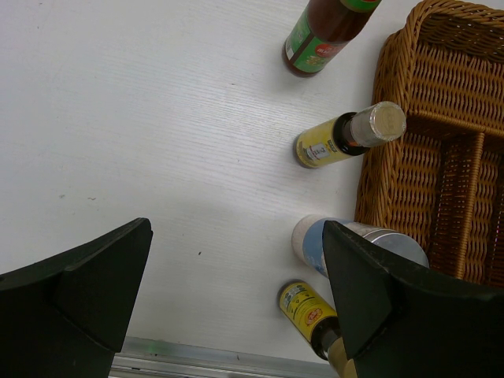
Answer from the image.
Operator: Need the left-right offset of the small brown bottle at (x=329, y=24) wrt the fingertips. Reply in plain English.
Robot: Should be 2.9 inches to the right.
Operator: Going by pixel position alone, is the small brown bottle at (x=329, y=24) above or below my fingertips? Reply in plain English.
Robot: The small brown bottle at (x=329, y=24) appears above the fingertips in the picture.
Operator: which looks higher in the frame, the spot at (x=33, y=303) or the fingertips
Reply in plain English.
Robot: The fingertips are higher in the frame.
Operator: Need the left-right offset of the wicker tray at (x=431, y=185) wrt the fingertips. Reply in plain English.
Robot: Should be 9.1 inches to the right.
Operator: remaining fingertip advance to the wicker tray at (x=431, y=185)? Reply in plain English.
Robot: About 6.5 inches.
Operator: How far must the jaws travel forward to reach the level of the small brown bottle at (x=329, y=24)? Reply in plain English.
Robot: 7.4 inches in the pointing direction.
